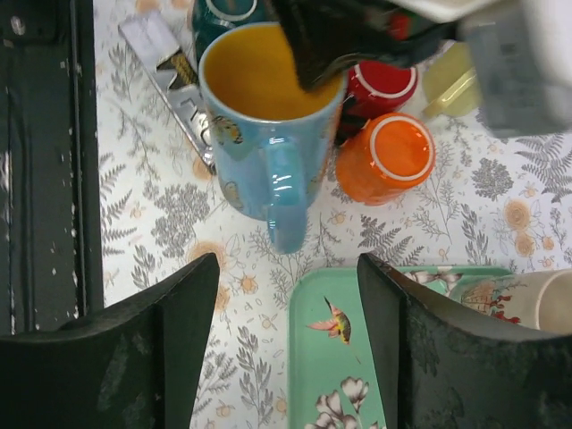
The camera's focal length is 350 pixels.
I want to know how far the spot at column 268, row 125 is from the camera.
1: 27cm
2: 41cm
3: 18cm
3

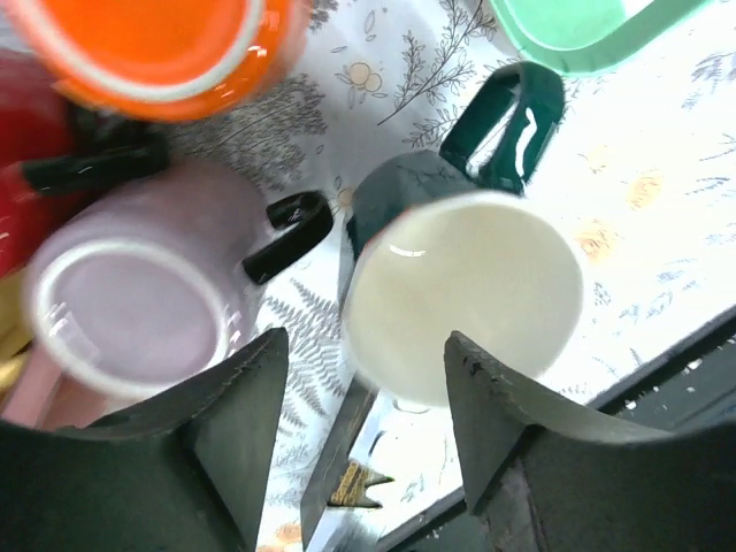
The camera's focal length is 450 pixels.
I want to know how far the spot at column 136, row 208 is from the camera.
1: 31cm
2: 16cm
2

